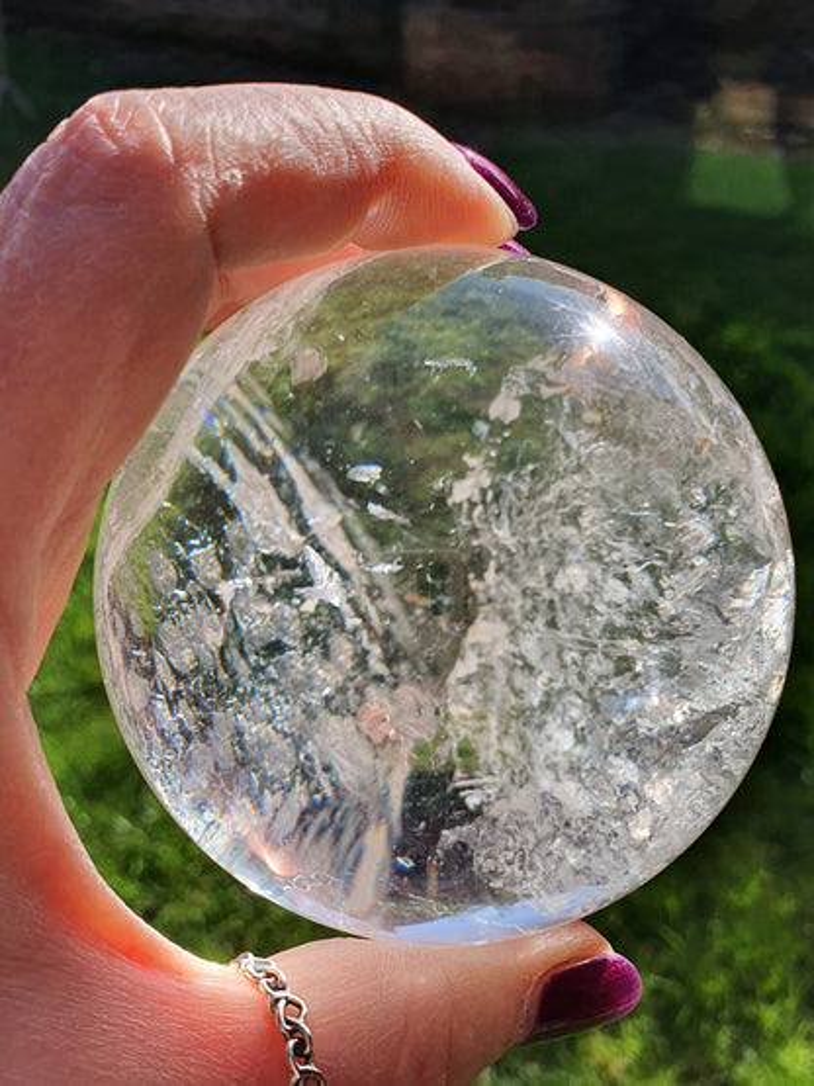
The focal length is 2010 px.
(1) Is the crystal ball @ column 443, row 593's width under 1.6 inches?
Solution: no
